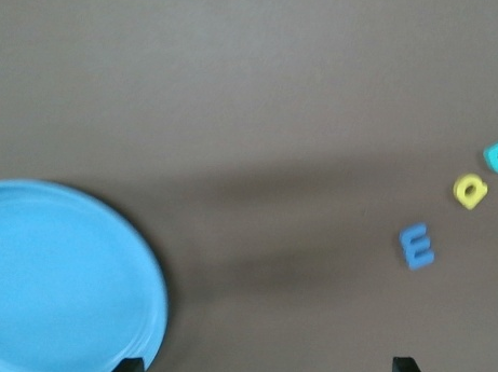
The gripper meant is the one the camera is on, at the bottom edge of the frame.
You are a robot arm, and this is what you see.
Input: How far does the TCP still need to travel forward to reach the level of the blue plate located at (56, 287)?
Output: Approximately 0.170 metres.
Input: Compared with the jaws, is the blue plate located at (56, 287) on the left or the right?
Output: Left.
